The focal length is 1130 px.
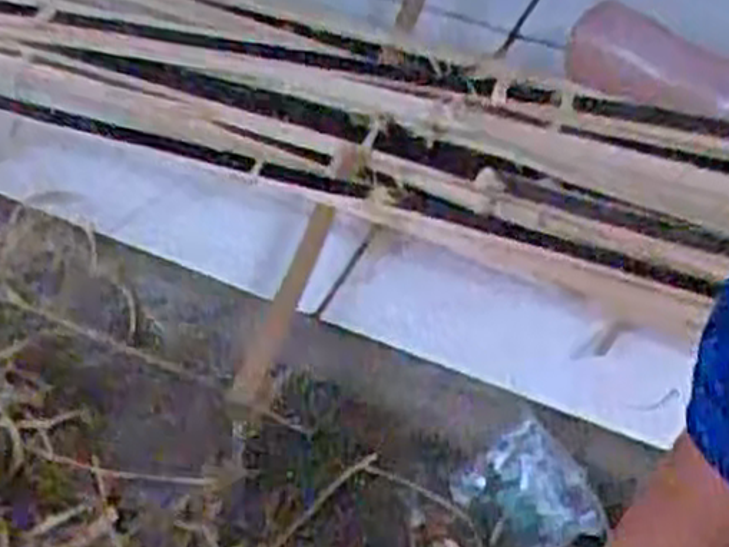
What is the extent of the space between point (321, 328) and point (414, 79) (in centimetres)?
20.8

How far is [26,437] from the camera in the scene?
0.785 metres

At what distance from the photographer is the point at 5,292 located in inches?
33.60

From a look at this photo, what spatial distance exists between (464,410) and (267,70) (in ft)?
1.019

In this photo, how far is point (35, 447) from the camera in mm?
783

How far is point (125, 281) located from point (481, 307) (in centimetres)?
27.8

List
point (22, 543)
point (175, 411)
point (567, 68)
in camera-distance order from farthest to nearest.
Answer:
point (567, 68)
point (175, 411)
point (22, 543)

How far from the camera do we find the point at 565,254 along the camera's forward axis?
2.595 ft

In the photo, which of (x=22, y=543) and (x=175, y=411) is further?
(x=175, y=411)

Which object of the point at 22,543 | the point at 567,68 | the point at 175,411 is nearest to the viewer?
the point at 22,543

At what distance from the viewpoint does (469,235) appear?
799mm

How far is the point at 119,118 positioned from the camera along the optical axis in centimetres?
96.1

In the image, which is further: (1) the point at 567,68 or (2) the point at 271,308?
(1) the point at 567,68

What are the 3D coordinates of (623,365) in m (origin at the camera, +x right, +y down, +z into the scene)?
(0.179, 0.064, 0.781)

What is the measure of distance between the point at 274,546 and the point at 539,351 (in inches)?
8.92

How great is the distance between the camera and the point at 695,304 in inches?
30.34

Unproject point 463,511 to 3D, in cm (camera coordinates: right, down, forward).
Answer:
(6.7, 16.1, 76.1)

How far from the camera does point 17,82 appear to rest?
96.7cm

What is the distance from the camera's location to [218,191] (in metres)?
0.873

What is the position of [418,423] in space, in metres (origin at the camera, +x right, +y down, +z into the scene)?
(0.038, 0.105, 0.791)

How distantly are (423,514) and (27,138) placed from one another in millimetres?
445

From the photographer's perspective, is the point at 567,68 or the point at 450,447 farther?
the point at 567,68

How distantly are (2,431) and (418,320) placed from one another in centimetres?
30.2
